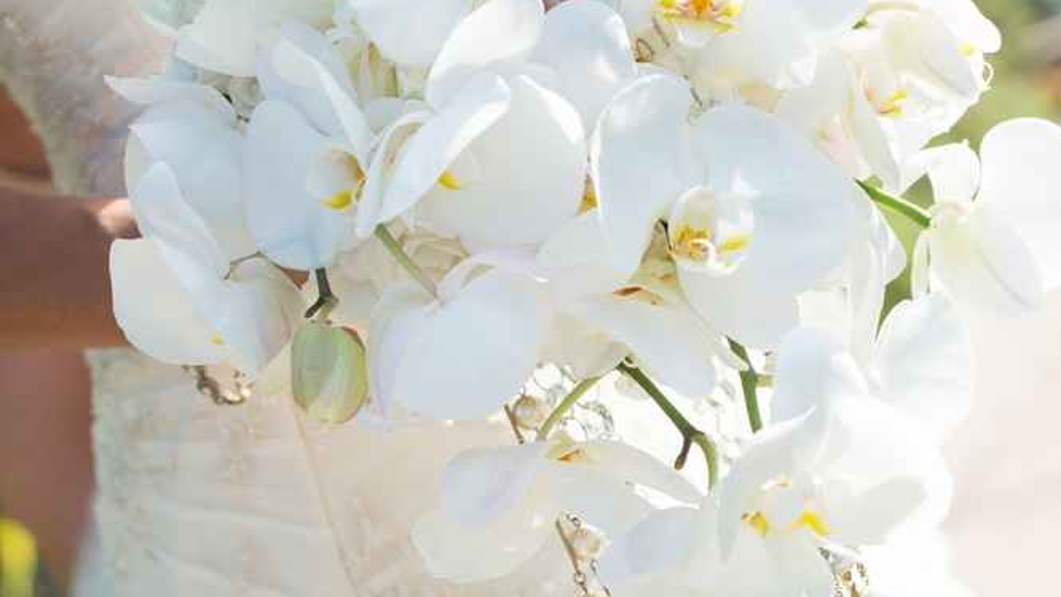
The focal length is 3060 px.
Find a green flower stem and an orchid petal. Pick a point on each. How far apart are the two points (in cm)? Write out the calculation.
Green flower stem: at (678, 423), depth ≈ 94.4 cm
Orchid petal: at (640, 160), depth ≈ 88.5 cm
Difference in the image plane ≈ 7.3 cm
Depth difference = 94.4 - 88.5 = 5.9 cm
Total distance = √(difference in the image plane² + depth difference²) = √(7.3² + 5.9²) = 9.4 cm
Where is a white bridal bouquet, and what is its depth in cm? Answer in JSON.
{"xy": [608, 205], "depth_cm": 87.8}
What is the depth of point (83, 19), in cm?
117.6
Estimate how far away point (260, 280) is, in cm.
94.6
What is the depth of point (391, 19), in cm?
91.1
